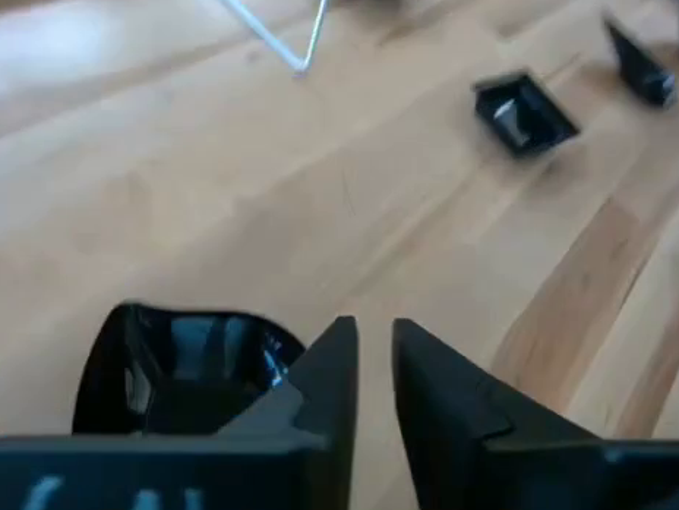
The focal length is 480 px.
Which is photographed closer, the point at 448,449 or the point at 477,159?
the point at 448,449

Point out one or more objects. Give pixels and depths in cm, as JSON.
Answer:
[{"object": "glossy black dish", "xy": [183, 358], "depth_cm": 16.9}]

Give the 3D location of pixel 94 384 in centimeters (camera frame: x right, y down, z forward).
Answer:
(-8.5, 4.5, 16.2)

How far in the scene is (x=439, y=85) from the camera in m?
0.327

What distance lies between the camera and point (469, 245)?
0.867 ft

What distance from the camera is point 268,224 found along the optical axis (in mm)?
231

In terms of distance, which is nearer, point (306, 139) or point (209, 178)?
point (209, 178)

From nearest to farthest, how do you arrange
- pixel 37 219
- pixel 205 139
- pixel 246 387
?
pixel 246 387, pixel 37 219, pixel 205 139

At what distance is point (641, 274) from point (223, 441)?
1.078 feet

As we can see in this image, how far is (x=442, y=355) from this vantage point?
8.5cm

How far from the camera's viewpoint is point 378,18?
1.126 ft

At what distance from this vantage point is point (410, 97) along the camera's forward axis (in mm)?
311

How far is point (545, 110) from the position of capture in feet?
1.081

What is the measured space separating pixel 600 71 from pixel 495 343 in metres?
0.302

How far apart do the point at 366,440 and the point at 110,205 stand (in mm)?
151

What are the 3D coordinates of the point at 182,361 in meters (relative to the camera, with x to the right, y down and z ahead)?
(-0.056, 0.038, 0.169)

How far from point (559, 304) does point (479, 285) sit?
0.168 ft

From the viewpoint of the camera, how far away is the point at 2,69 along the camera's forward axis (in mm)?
227
